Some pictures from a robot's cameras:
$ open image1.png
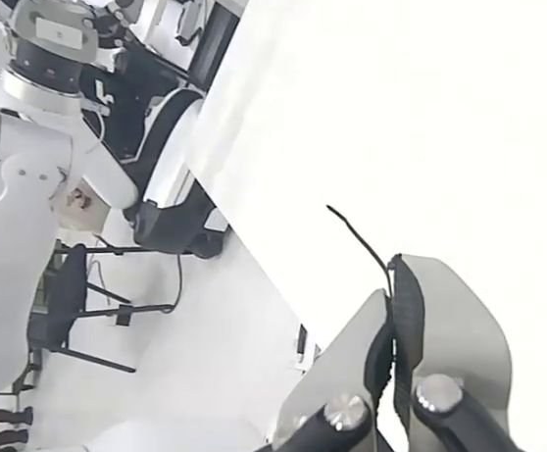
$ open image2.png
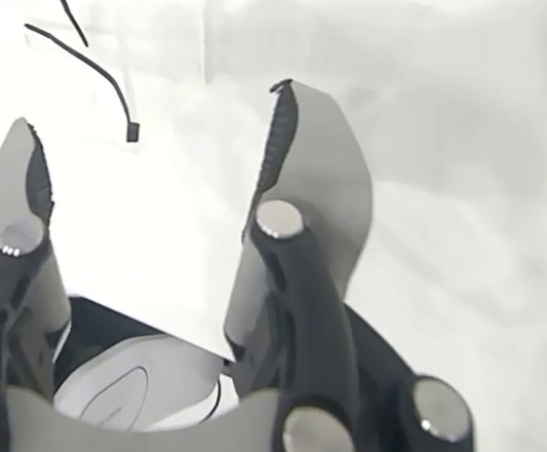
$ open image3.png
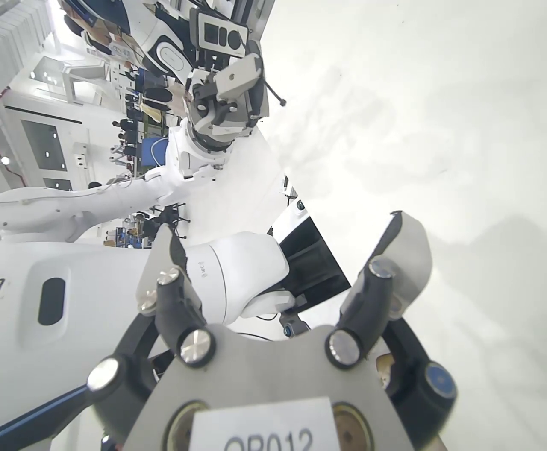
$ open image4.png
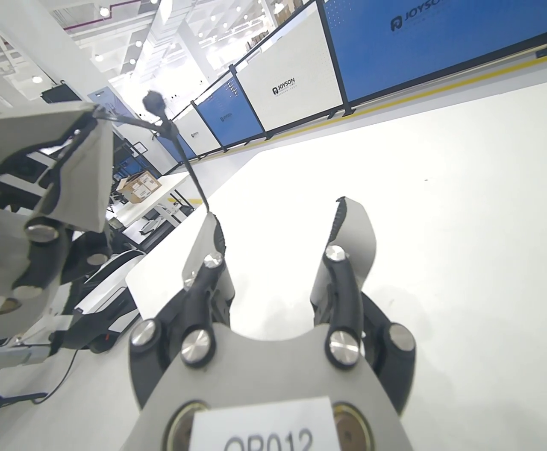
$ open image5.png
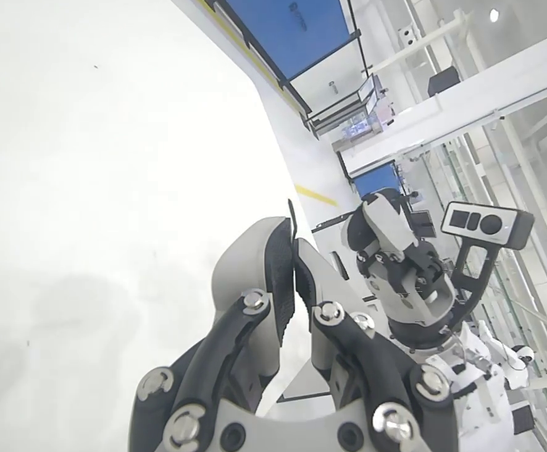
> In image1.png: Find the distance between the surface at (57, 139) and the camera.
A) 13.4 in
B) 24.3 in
B) 24.3 in
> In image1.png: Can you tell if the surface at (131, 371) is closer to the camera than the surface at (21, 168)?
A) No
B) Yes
A) No
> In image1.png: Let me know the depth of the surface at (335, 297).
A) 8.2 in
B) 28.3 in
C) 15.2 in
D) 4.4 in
C) 15.2 in
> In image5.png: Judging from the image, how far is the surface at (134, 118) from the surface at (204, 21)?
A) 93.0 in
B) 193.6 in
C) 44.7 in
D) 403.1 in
A) 93.0 in
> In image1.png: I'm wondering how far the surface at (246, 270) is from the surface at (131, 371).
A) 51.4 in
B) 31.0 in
A) 51.4 in
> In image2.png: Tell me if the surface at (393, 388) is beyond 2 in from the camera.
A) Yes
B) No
A) Yes
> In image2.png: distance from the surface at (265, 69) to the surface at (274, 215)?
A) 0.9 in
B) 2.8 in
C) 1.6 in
B) 2.8 in
